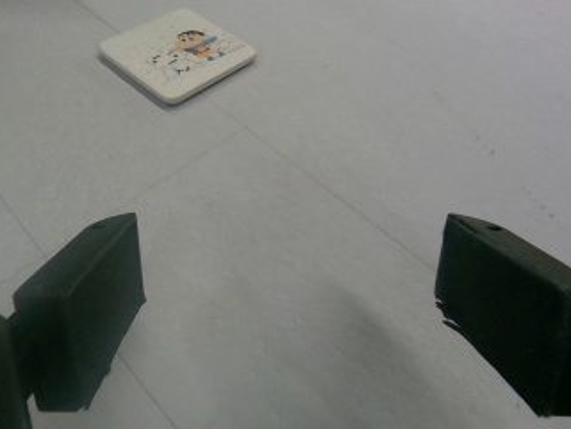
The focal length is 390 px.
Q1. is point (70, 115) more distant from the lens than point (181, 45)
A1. No.

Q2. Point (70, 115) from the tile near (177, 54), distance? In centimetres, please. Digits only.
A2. 5.7

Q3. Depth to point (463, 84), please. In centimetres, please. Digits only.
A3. 20.4

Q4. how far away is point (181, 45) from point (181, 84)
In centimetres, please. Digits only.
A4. 2.9

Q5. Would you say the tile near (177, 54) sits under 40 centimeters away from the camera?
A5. Yes.

